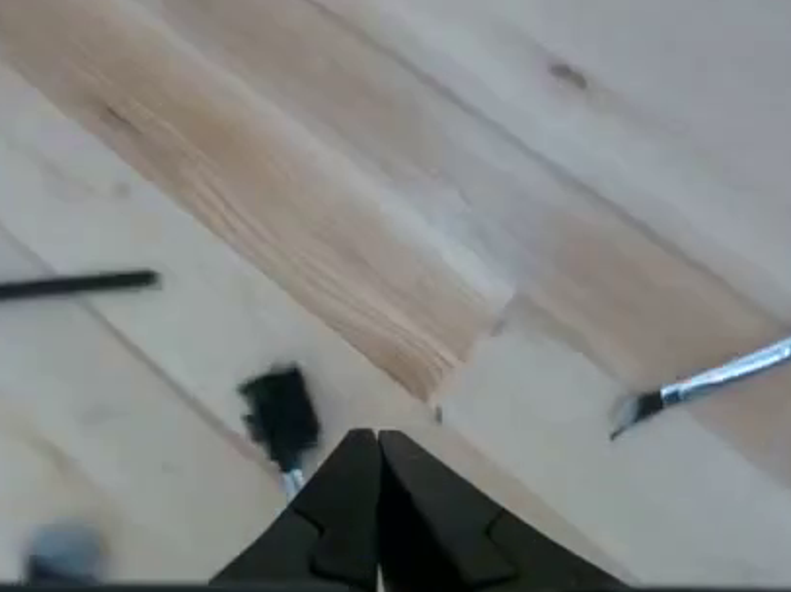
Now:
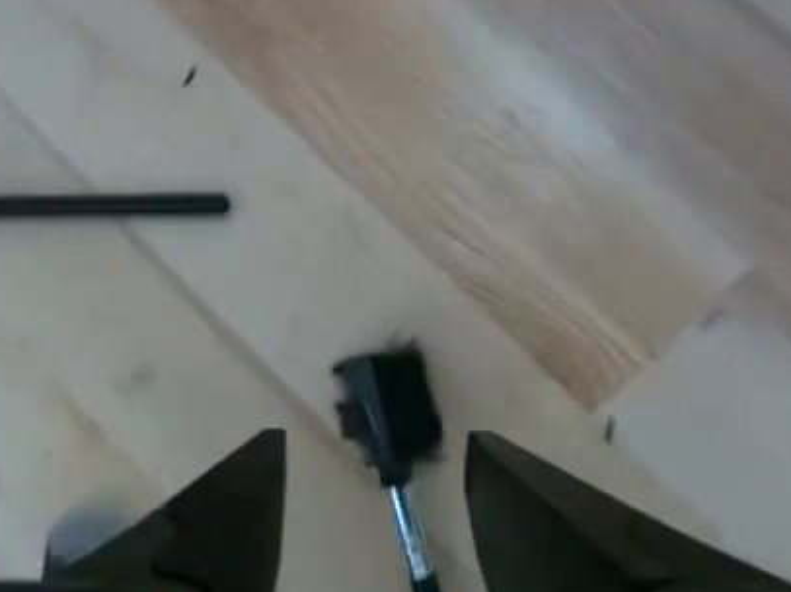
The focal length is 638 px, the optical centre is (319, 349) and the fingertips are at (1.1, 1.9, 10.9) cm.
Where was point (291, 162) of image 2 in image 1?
[199, 245]
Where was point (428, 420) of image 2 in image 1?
[310, 420]
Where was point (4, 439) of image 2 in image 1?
out of view
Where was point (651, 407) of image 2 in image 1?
[466, 395]
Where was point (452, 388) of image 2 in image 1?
[324, 394]
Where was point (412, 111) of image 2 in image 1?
[282, 205]
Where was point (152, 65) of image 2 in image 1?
[95, 182]
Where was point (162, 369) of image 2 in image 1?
[113, 406]
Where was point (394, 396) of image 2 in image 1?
[284, 405]
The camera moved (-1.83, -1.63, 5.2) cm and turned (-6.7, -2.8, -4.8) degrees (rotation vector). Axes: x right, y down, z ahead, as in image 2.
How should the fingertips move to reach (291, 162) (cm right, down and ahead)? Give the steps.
In image 1: (199, 245)
Lens distortion: small
With the camera's turn undone = (199, 245) rotated by (6.7, 2.8, 4.8) degrees = (241, 159)
Shift in x = 241 - 291 = -50 px
Pixels from centre = 241 - 319 = -78 px
Depth = (focal length * move right - pixels from centre * move ahead) / shift = (638 * (-1.83) - (-78) * 5.2) / (-50) = (-1167.54 - (-405.6)) / (-50) = -761.94 / (-50) = 15.2 cm
Right of the camera = (x - centre x) * depth / focal length = (291 - 319) * 15.2 / 638 = -0.7 cm
Down from the camera = (y - centre y) * depth / focal length = (162 - 349) * 15.2 / 638 = -4.5 cm
Offset = (right, down, depth) - fingertips = (-0.7, -4.5, 15.2) - (1.1, 1.9, 10.9) = (-1.8, -6.4, 4.3) cm
Between the fingers? no
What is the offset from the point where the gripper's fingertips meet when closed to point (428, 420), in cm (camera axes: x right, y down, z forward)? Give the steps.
In image 1: (310, 420)
Lens distortion: small
With the camera's turn undone = (310, 420) rotated by (6.7, 2.8, 4.8) degrees = (338, 345)
Shift in x = 338 - 428 = -90 px
Pixels from centre = 338 - 319 = 19 px
Depth = (focal length * move right - pixels from centre * move ahead) / shift = (638 * (-1.83) - 19 * 5.2) / (-90) = (-1167.54 - 98.8) / (-90) = -1266.34 / (-90) = 14.1 cm
Right of the camera = (x - centre x) * depth / focal length = (428 - 319) * 14.1 / 638 = 2.4 cm
Down from the camera = (y - centre y) * depth / focal length = (420 - 349) * 14.1 / 638 = 1.6 cm
Offset = (right, down, depth) - fingertips = (2.4, 1.6, 14.1) - (1.1, 1.9, 10.9) = (1.3, -0.3, 3.2) cm
Between the fingers? no
